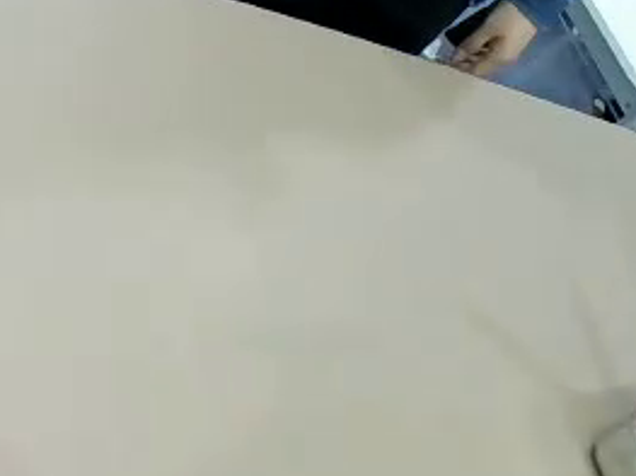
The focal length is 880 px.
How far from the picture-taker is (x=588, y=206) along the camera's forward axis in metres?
0.803

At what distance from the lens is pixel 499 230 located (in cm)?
67.1

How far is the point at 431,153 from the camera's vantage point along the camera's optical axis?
2.202ft

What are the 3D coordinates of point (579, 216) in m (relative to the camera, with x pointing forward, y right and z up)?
(0.783, 0.239, 0.021)

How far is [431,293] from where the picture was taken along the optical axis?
569mm

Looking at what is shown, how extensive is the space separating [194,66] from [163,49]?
23 millimetres

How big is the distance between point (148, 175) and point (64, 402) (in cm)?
14.8

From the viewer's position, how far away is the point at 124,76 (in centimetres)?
50.1

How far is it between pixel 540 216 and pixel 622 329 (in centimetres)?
12.1

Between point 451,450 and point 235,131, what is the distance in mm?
230

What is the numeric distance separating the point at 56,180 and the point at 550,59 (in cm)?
316.3

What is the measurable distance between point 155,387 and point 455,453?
194mm

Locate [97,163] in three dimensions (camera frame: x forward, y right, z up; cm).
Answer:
(45.1, -11.6, 3.9)

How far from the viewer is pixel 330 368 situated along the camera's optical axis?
1.562ft

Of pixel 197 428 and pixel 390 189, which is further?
pixel 390 189

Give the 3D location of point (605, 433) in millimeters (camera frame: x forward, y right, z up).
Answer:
(608, 208, -144)

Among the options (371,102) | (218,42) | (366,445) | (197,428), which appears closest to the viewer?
(197,428)

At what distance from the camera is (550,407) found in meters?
0.582

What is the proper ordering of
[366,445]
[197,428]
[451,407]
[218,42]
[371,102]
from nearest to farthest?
[197,428] → [366,445] → [451,407] → [218,42] → [371,102]

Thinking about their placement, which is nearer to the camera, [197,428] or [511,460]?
[197,428]

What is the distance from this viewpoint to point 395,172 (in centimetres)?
62.1

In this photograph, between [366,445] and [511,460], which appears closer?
[366,445]

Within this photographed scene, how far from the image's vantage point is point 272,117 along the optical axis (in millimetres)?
569
